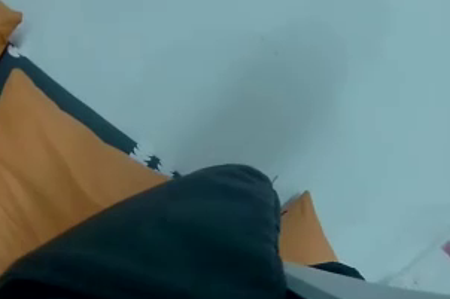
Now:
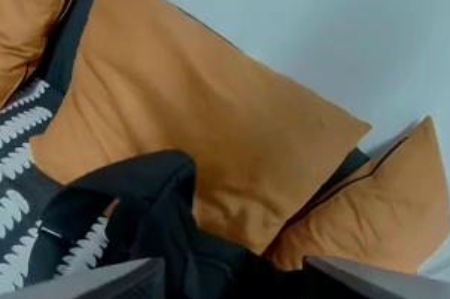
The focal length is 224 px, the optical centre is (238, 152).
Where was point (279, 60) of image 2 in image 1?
[167, 148]
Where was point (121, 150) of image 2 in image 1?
[20, 239]
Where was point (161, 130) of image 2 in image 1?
[52, 222]
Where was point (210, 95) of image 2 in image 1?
[89, 202]
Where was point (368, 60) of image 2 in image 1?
[246, 147]
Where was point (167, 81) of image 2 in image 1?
[54, 188]
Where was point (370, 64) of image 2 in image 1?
[248, 151]
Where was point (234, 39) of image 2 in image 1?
[127, 129]
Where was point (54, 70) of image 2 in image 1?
out of view
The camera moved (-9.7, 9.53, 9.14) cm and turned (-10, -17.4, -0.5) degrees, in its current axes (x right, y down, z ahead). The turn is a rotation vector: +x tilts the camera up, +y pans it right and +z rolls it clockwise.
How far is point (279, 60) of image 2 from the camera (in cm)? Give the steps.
Same point in image 1: (167, 148)
Lens distortion: too large to triangulate
Depth by eye: about 47.0 cm
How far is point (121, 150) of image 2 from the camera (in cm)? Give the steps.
Same point in image 1: (20, 239)
Lens distortion: too large to triangulate
Depth by eye: about 31.6 cm
